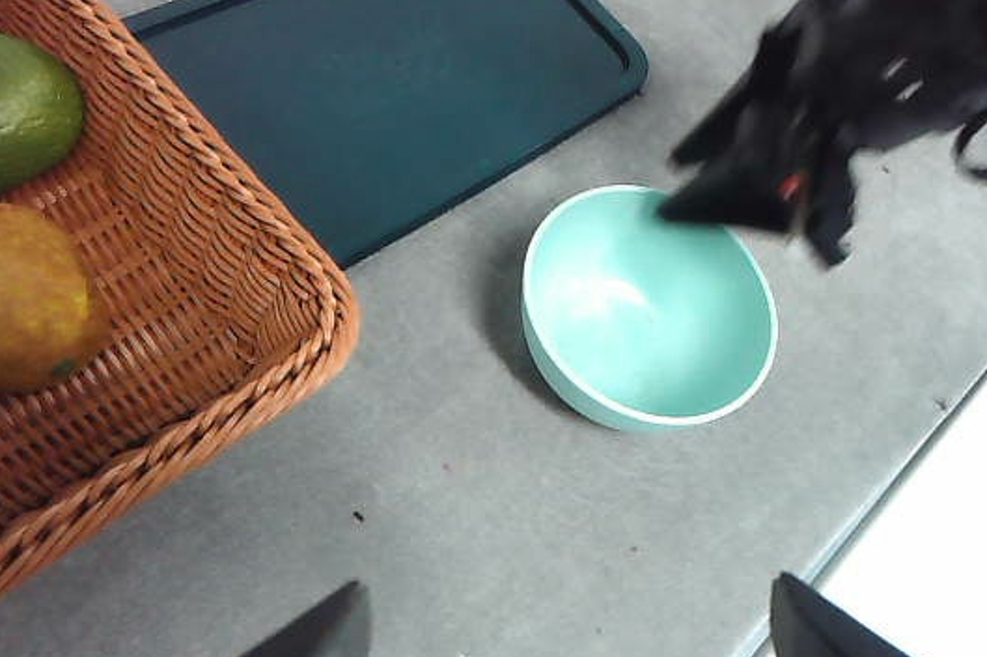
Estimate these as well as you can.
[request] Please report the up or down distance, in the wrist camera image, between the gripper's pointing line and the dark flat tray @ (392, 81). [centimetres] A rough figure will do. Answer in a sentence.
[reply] On the wrist cam picture, the dark flat tray is away from where the fingers aim, vertically, by 7 cm up.
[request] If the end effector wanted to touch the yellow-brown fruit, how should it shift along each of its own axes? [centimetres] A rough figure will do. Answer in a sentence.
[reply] From the current fingertip position, the yellow-brown fruit is reached by moving 19 cm left, 0 cm up and 18 cm forward.
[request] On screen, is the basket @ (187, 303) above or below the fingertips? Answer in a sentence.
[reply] In the image, the basket @ (187, 303) is above the fingertips.
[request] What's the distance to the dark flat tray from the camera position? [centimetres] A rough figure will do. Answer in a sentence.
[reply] From the viewpoint of this photo, the dark flat tray is 45 cm away.
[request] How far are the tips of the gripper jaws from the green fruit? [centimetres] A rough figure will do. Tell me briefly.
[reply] Distance from the fingertips to the green fruit: 32 cm.
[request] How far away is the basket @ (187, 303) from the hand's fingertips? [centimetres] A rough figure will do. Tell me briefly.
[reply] Straight-line range from the fingertips to the basket: 30 cm.
